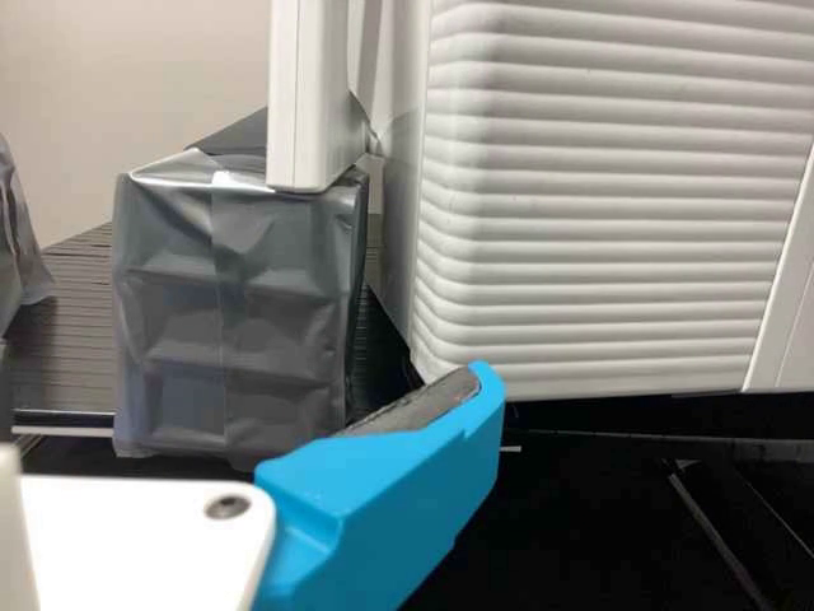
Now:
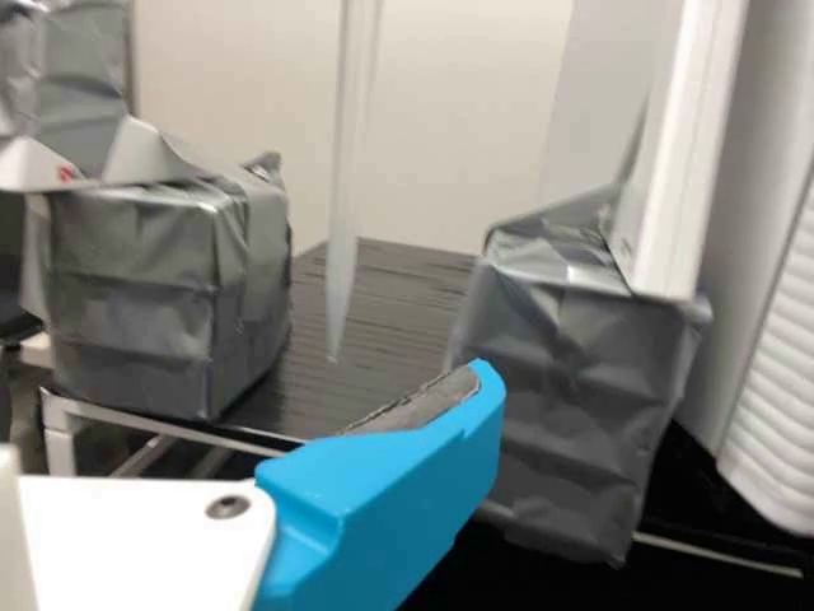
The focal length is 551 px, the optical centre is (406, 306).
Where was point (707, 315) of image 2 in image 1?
[351, 206]
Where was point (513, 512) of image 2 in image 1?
[225, 438]
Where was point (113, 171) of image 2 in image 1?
out of view
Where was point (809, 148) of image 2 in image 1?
[424, 30]
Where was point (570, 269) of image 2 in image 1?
[218, 173]
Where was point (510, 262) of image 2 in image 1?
[153, 172]
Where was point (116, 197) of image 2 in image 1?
out of view
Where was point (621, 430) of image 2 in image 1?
[304, 335]
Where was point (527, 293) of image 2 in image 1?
[172, 203]
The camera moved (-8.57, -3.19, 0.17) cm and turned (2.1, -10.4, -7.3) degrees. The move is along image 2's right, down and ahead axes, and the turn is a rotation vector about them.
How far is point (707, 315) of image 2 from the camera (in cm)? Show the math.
Match in image 1: (351, 206)
Lens distortion: small
Without the rotation = (351, 206) rotated by (-2.1, 10.4, 7.3) degrees = (463, 227)
Disparity in x = 463 - 707 = -244 px
Pixels from centre = 463 - 406 = 57 px
Depth = (focal length * move right - pixels from centre * move ahead) / disparity = (551 * (-8.57) - 57 * 0.17) / (-244) = (-4722.07 - 9.69) / (-244) = -4731.76 / (-244) = 19.4 cm
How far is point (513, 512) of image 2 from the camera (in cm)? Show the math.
Match in image 1: (225, 438)
Lens distortion: small
Without the rotation = (225, 438) rotated by (-2.1, 10.4, 7.3) degrees = (314, 436)
Disparity in x = 314 - 513 = -199 px
Pixels from centre = 314 - 406 = -92 px
Depth = (focal length * move right - pixels from centre * move ahead) / disparity = (551 * (-8.57) - (-92) * 0.17) / (-199) = (-4722.07 - (-15.64)) / (-199) = -4706.43 / (-199) = 23.7 cm
